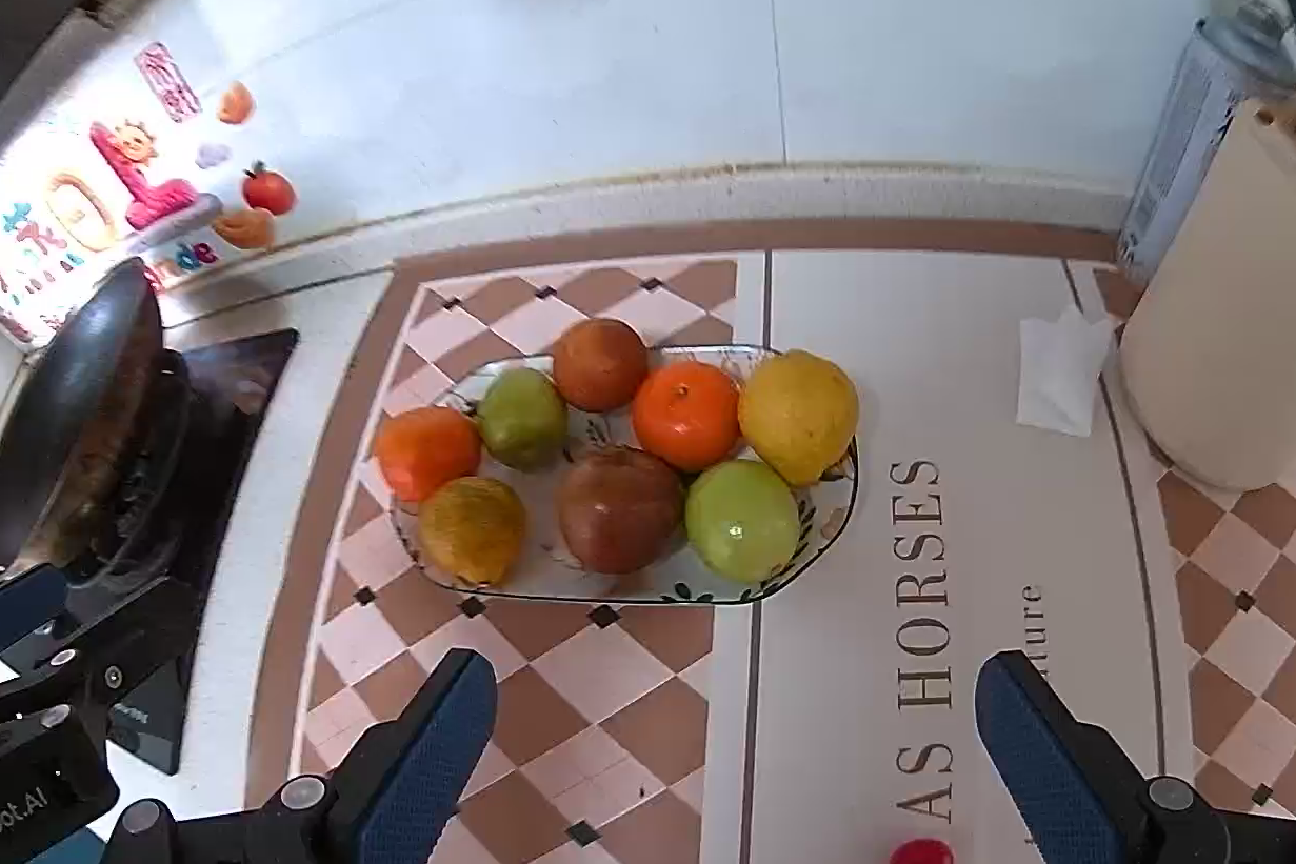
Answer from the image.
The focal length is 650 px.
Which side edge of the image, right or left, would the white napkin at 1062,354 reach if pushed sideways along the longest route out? left
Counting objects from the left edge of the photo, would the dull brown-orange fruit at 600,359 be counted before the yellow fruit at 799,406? yes
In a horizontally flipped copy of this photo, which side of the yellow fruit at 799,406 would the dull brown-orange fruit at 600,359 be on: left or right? right
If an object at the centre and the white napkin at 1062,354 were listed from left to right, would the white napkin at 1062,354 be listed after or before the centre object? after
